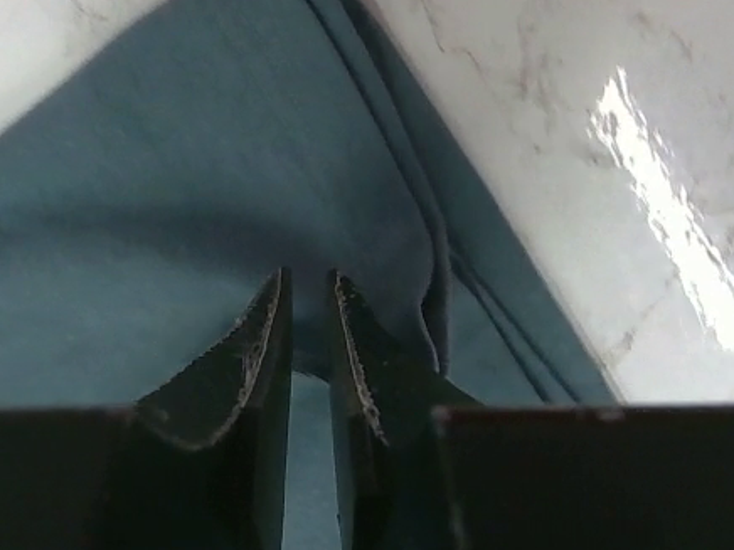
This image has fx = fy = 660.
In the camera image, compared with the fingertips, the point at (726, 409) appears lower.
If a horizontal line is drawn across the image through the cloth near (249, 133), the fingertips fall below it.
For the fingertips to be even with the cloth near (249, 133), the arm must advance 0.048 meters.
